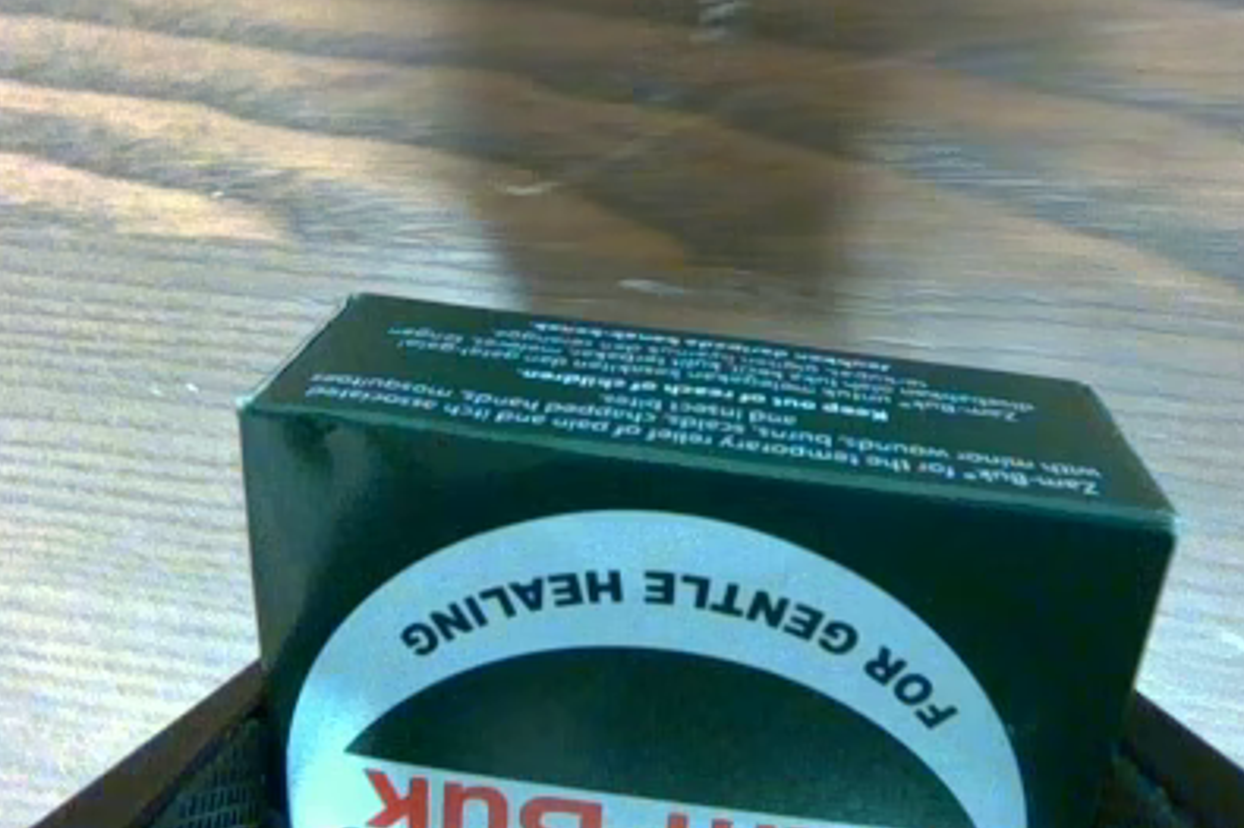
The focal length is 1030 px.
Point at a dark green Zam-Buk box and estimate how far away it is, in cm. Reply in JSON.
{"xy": [707, 590], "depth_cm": 6.8}
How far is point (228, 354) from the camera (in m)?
0.16
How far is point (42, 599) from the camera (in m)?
0.18
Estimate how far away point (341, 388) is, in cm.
7.1
